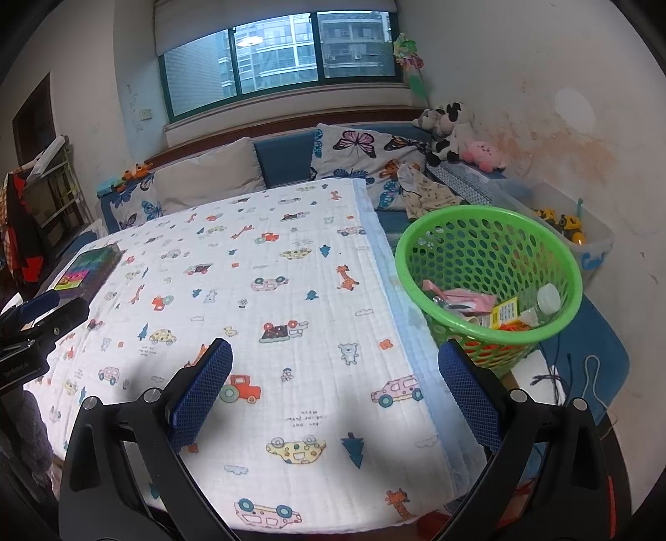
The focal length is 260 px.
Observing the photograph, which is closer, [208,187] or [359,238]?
[359,238]

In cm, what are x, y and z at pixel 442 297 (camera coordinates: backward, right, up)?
(-38.6, 17.2, -4.7)

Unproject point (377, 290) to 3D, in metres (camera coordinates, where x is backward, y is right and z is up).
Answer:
(-0.314, 0.052, -0.027)

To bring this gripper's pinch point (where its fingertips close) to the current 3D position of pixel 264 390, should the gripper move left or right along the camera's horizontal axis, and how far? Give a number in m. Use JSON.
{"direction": "left", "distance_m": 0.069}

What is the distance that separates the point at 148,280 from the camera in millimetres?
389

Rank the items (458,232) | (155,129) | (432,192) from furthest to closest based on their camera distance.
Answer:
(155,129), (432,192), (458,232)

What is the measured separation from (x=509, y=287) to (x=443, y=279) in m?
0.133

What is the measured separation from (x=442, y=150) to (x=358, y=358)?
1.243 metres

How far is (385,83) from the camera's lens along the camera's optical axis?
1644 mm

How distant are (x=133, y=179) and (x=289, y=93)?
4.200 ft

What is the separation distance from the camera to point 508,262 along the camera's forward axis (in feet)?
1.261

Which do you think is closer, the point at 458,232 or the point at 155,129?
the point at 458,232

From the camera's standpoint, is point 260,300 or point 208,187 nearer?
point 260,300

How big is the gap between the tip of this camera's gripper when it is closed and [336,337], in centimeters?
14.2

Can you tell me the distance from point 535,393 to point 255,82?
2443 millimetres

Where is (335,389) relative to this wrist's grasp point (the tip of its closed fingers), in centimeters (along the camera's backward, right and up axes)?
(-9.0, -0.1, -7.5)

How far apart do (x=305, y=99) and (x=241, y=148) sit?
0.889 m

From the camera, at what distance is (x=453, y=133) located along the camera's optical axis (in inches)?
41.97

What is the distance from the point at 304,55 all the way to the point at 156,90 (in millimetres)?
1265

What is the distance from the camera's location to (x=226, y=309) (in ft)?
1.037

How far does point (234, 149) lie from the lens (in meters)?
1.119

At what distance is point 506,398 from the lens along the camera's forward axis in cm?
6.0

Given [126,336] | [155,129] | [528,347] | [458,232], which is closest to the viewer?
[528,347]

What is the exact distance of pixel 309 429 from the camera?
0.620 ft

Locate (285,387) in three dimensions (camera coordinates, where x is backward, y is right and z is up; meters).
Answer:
(-0.225, -0.047, -0.113)

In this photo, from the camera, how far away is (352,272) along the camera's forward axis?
34.8cm

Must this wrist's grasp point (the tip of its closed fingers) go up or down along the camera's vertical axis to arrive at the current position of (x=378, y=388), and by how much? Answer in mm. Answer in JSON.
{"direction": "down", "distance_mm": 73}
